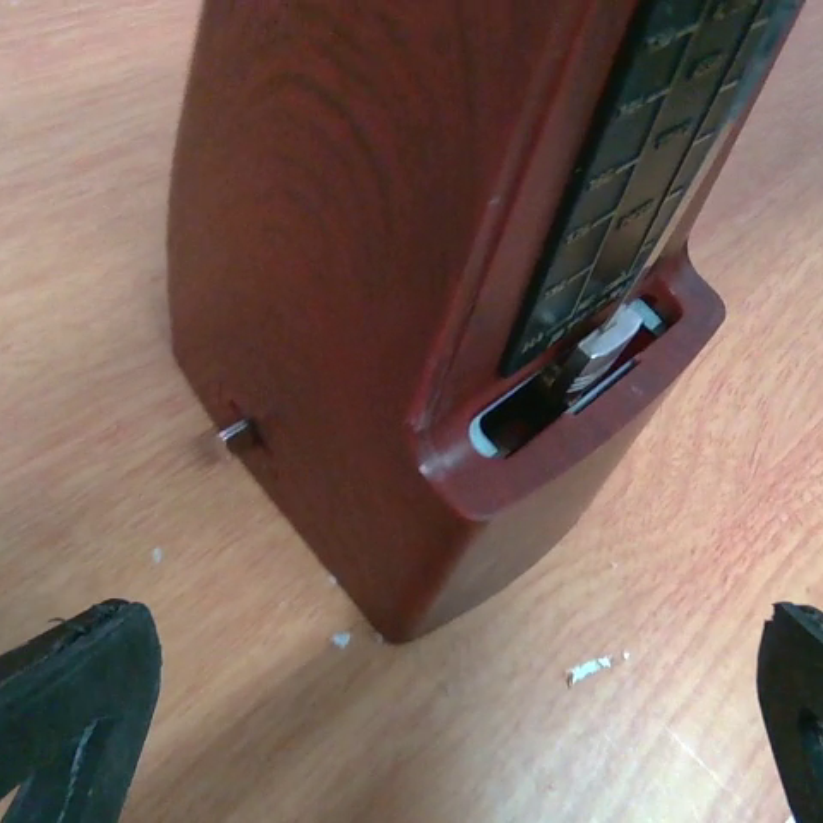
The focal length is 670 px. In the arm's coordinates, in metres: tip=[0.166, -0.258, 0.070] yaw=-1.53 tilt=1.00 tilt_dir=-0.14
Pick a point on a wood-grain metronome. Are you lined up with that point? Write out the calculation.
Wood-grain metronome: pixel (443, 300)
Spot straight below the gripper: (379, 696)
Gap right in the picture ≈ -0.010 m (as if seen from straight overhead; perspective puts the point's pixel right of the landing spot)
Gap up in the picture ≈ 0.038 m
Picture right, in the arm's axes = (cos(yaw), sin(yaw)) = (cos(-1.53), sin(-1.53)) = (0.041, -0.999)
Picture up, in the arm's axes = (-sin(yaw), cos(yaw)) = (0.999, 0.041)
Move = gap right × picture right + gap up × picture up = -0.010 × (0.041, -0.999) + 0.038 × (0.999, 0.041) = (0.038, 0.012) m
New position = tip + move = (0.166, -0.258) + (0.038, 0.012) = (0.204, -0.246) m
Distance to move = √(0.038² + 0.012²) = 0.040 m
Lined up (within 0.02 m)? 0.040 ≥ 0.02, so no
